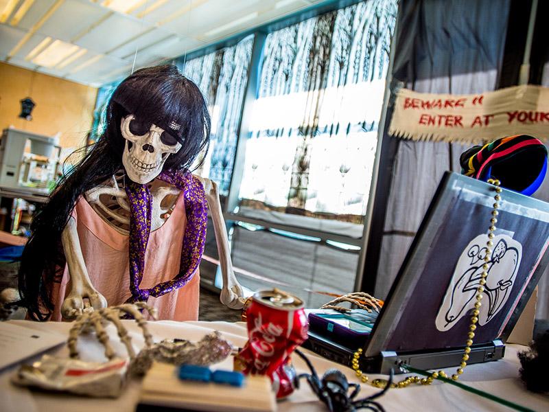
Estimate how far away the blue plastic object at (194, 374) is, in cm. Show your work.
Edge pixels: (177, 371), (211, 375)
Real span ~ 3.4 cm
Span in pixels = sqrt((211 - 177)**2 + (375 - 371)**2) = 34 px
Focal length ~ 420 px
Distance = focal length * real span / span in pixels = 420 * 3.4 / 34 = 42.0 cm
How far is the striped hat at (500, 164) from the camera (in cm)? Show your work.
Edge pixels: (462, 152), (544, 179)
Real span ~ 17.8 cm
Span in pixels = sqrt((544 - 462)**2 + (179 - 152)**2) = 86 px
Distance = focal length * real span / span in pixels = 420 * 17.8 / 86 = 86.9 cm
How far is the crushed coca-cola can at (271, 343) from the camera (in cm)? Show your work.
Edge pixels: (298, 298), (277, 398)
Real span ~ 13.3 cm
Span in pixels = sqrt((298 - 277)**2 + (398 - 298)**2) = 102 px
Distance = focal length * real span / span in pixels = 420 * 13.3 / 102 = 54.8 cm
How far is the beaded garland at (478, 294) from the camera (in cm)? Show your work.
Edge pixels: (501, 191), (357, 378)
Real span ~ 40.2 cm
Span in pixels = sqrt((501 - 357)**2 + (378 - 191)**2) = 236 px
Distance = focal length * real span / span in pixels = 420 * 40.2 / 236 = 71.5 cm
